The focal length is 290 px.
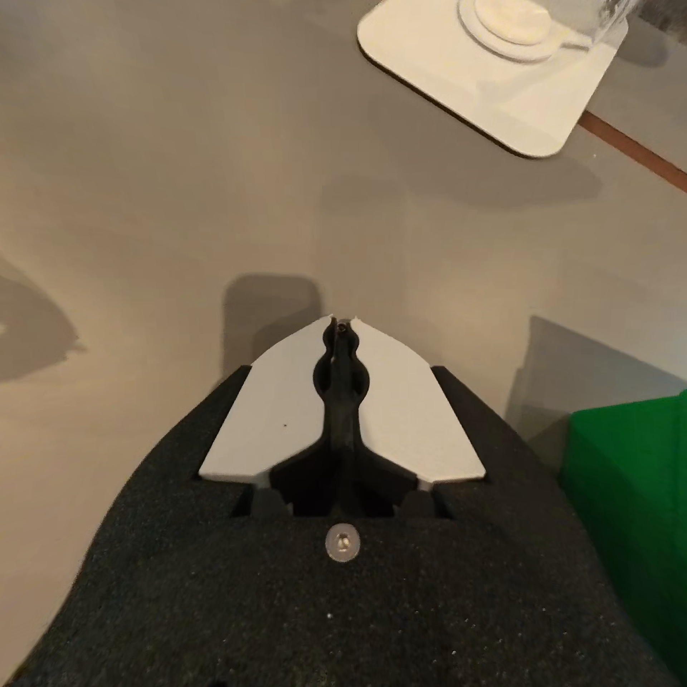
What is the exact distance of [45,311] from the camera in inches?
5.17

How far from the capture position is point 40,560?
108 mm

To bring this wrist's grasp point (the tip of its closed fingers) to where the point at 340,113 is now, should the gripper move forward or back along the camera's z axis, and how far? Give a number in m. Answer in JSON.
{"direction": "forward", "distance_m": 0.044}

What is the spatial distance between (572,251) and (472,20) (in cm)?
19.4

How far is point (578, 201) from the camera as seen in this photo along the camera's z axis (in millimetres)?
195

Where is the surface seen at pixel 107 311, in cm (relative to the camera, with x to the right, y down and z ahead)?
(-11.1, -1.5, 13.5)

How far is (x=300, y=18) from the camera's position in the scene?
8.08 inches

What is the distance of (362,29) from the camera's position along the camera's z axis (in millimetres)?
205

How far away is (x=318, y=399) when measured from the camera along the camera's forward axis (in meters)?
0.081

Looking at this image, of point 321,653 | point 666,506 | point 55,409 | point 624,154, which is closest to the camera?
point 321,653

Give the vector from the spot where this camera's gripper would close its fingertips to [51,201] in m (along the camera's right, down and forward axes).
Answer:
(-0.147, -0.062, 0.002)

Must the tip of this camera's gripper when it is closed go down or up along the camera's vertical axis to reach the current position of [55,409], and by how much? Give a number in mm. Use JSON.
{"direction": "down", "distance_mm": 38}

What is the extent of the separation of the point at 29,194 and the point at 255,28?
0.585 ft

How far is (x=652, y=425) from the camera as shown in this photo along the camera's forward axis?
0.110 m

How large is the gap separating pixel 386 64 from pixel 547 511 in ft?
0.879

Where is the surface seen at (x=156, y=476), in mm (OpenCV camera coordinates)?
(-40, 29, 62)

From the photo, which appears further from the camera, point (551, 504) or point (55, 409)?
point (55, 409)

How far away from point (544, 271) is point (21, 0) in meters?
0.358

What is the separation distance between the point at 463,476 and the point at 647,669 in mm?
32

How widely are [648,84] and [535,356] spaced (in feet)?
0.925

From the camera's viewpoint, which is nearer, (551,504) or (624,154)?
(551,504)

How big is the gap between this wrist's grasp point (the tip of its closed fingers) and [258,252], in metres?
0.061

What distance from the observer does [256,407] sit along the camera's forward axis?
7.9 centimetres

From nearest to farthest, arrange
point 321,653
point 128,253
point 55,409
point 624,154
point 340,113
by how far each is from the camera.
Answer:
point 321,653, point 55,409, point 128,253, point 340,113, point 624,154

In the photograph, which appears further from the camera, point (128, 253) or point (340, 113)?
point (340, 113)

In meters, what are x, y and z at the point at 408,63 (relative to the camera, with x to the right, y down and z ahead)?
(0.045, -0.197, 0.203)

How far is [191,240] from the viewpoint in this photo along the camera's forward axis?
150mm
